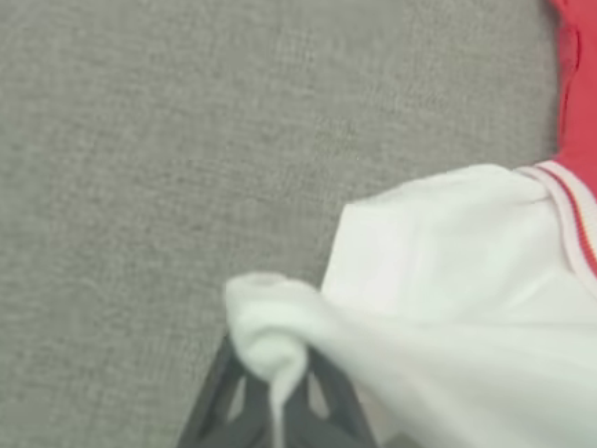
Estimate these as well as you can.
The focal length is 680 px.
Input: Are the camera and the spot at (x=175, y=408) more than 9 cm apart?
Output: yes
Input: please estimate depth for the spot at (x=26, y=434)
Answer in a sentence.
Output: Its depth is about 15.4 cm.
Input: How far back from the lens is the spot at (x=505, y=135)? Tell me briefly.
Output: 22.2 cm.
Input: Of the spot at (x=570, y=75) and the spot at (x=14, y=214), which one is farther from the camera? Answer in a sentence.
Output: The spot at (x=570, y=75) is the farther one.
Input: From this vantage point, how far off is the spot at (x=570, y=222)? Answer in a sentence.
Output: It's 19.5 cm away.
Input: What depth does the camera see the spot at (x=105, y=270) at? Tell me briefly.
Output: Looks like 17.8 cm.
